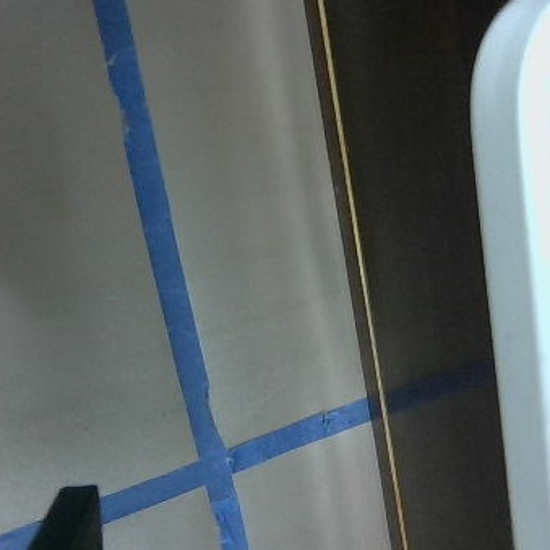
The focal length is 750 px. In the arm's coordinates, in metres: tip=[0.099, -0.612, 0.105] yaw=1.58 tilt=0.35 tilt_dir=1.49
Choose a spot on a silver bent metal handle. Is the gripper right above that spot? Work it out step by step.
Silver bent metal handle: at (531, 291)
Going straight down, the gripper lands at: (195, 350)
Gap right in the image ~ 0.017 m
Gap up in the image ~ 0.053 m
Image right, in the arm's axes = (cos(yaw), sin(yaw)) = (cos(1.58), sin(1.58)) = (-0.009, 1.000)
Image up, in the arm's axes = (-sin(yaw), cos(yaw)) = (-1.000, -0.009)
Move = gap right * image right + gap up * image up = 0.017 * (-0.009, 1.000) + 0.053 * (-1.000, -0.009) = (-0.053, 0.017) m
Goal = tip + move = (0.099, -0.612) + (-0.053, 0.017) = (0.046, -0.595) m
Length of the move = sqrt((-0.053)**2 + 0.017**2) = 0.056 m
Lined up (within 0.02 m)? 0.056 >= 0.02, so no
